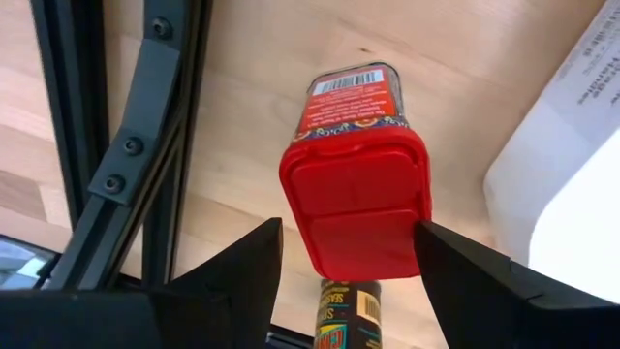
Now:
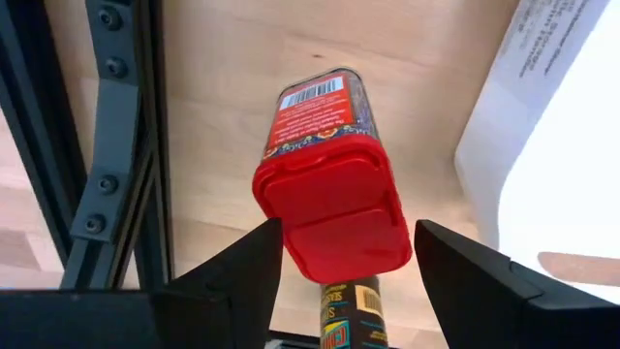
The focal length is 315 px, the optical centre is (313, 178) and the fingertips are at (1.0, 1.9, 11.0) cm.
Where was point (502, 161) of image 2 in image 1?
[542, 189]
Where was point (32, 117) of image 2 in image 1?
[68, 66]
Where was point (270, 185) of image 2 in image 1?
[299, 169]
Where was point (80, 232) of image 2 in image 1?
[99, 189]
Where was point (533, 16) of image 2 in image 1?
[605, 42]
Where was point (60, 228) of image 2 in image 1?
[75, 183]
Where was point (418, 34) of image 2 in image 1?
[471, 44]
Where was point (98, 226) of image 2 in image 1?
[117, 186]
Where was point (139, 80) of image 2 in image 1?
[182, 46]
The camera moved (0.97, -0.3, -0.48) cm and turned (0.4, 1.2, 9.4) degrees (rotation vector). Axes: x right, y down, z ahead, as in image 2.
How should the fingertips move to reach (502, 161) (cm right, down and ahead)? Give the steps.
Same point in image 1: (542, 189)
Lens distortion: small
With the camera's turn undone = (542, 189) rotated by (-0.4, -1.2, -9.4) degrees = (531, 155)
Disparity in x = 531 - 502 = 29 px
Pixels from centre = 531 - 313 = 218 px
Depth = (focal length * move right - pixels from centre * move ahead) / disparity = (315 * 0.97 - 218 * (-0.48)) / 29 = (305.55 - (-104.64)) / 29 = 410.19 / 29 = 14.1 cm
Right of the camera = (x - centre x) * depth / focal length = (502 - 313) * 14.1 / 315 = 8.5 cm
Down from the camera = (y - centre y) * depth / focal length = (161 - 178) * 14.1 / 315 = -0.8 cm
Offset = (right, down, depth) - fingertips = (8.5, -0.8, 14.1) - (1.0, 1.9, 11.0) = (7.5, -2.7, 3.1) cm
Would closing now pinch that exact spot? no
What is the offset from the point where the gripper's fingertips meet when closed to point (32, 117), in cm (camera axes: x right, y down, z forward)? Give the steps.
Same point in image 1: (68, 66)
Lens distortion: small
With the camera's turn undone = (68, 66) rotated by (-0.4, -1.2, -9.4) degrees = (43, 109)
Disparity in x = 43 - 32 = 11 px
Pixels from centre = 43 - 313 = -270 px
Depth = (focal length * move right - pixels from centre * move ahead) / disparity = (315 * 0.97 - (-270) * (-0.48)) / 11 = (305.55 - 129.6) / 11 = 175.95 / 11 = 16.0 cm
Right of the camera ~ -14.5 cm
Down from the camera ~ -3.1 cm
Offset = (right, down, depth) - fingertips = (-14.5, -3.1, 16.0) - (1.0, 1.9, 11.0) = (-15.5, -5.0, 5.0) cm
Would closing now pinch that exact spot? no
